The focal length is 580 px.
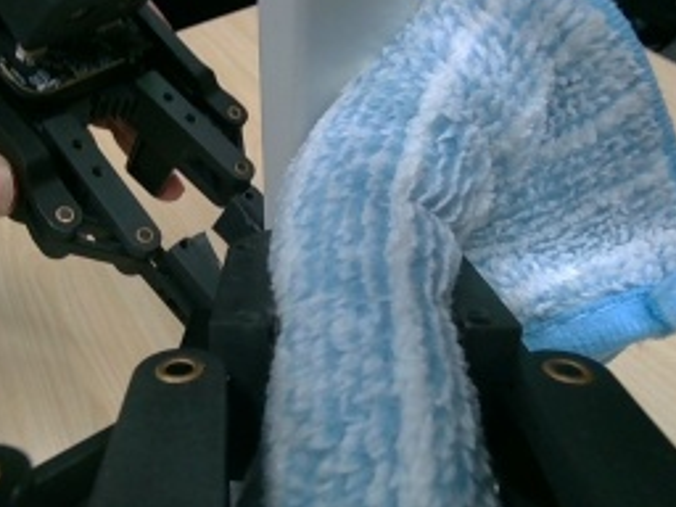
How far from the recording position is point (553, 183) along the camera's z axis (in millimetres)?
115

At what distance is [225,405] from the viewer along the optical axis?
0.211ft

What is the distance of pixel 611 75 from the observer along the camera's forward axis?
0.105m

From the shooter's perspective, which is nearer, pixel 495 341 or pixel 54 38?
pixel 495 341

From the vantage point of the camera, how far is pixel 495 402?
8.0cm

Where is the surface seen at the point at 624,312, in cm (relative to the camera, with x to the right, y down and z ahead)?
(5.6, 1.2, 11.9)

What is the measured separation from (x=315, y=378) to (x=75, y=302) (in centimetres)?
30.4

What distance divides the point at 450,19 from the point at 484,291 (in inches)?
1.80

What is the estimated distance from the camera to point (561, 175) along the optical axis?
0.374ft

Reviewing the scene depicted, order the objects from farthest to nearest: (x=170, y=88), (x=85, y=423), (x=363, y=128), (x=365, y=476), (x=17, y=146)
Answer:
(x=85, y=423) → (x=170, y=88) → (x=17, y=146) → (x=363, y=128) → (x=365, y=476)

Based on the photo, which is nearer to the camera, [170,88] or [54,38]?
[54,38]

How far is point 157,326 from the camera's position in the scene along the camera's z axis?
1.063 feet

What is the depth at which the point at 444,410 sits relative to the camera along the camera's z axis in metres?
0.066

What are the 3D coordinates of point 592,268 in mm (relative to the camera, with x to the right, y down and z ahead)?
(51, 3, 120)

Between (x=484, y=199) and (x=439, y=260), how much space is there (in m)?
0.023

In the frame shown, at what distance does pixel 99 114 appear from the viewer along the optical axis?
0.183 metres

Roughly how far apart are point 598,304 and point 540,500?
6.2 cm
